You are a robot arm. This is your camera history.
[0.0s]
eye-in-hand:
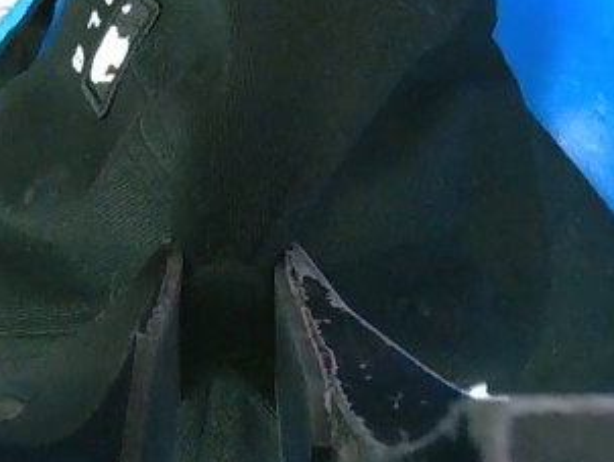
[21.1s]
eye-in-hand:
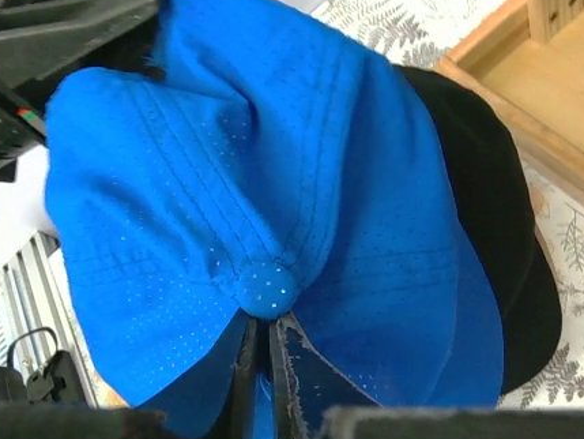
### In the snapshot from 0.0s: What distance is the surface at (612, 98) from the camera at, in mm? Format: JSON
{"value_mm": 340}

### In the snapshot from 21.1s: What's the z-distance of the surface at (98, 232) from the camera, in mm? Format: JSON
{"value_mm": 164}

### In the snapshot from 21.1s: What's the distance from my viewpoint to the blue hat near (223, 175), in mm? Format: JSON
{"value_mm": 151}

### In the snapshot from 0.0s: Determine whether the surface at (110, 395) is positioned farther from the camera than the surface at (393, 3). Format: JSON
{"value": false}

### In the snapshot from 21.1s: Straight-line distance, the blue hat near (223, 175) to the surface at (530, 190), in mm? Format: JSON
{"value_mm": 394}

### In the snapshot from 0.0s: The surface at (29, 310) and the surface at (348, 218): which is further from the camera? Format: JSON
{"value": "surface at (29, 310)"}

